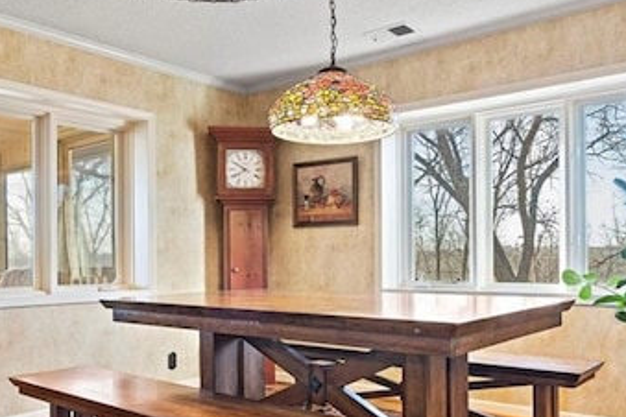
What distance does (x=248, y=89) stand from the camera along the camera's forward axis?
5390 millimetres

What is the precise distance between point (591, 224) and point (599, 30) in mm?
1133

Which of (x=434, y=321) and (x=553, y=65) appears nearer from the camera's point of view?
(x=434, y=321)

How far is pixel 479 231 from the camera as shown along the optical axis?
4.18m

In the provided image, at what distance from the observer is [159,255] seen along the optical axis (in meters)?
4.64

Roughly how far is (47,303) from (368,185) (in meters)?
2.35

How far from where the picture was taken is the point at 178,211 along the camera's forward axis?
4.81 meters

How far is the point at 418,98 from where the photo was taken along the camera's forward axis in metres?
4.35

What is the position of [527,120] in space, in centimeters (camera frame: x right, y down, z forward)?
(142, -57, 408)

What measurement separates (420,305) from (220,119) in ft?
10.0

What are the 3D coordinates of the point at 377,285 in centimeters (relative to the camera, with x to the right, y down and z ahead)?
(48, 58, 453)

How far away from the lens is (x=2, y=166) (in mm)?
4010

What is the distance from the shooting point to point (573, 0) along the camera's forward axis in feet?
11.8

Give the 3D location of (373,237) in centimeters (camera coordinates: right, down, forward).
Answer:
(46, 22, 457)

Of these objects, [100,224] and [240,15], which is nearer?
[240,15]

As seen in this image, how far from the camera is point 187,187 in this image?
16.0 ft

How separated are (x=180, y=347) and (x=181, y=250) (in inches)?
29.7

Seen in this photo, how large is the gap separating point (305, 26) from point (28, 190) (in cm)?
209

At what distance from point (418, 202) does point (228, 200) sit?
1521 mm

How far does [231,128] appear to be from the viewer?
494 cm

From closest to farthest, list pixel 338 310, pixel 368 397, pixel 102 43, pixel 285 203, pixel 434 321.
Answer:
1. pixel 434 321
2. pixel 338 310
3. pixel 368 397
4. pixel 102 43
5. pixel 285 203

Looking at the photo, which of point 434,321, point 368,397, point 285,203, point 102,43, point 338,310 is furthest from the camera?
point 285,203

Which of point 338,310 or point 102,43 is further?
point 102,43
